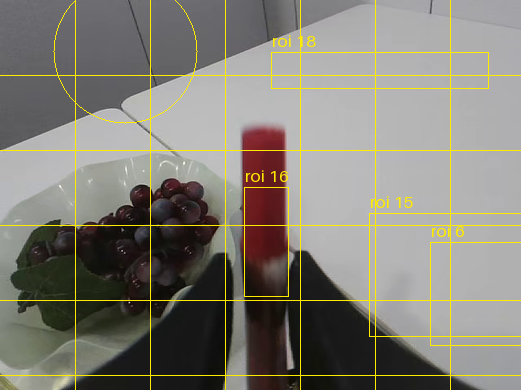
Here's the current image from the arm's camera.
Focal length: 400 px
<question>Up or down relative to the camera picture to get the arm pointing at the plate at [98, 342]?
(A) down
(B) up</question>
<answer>A</answer>
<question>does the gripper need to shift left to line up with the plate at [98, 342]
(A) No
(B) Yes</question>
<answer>B</answer>
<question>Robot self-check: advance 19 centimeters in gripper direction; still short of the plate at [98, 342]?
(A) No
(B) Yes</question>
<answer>A</answer>
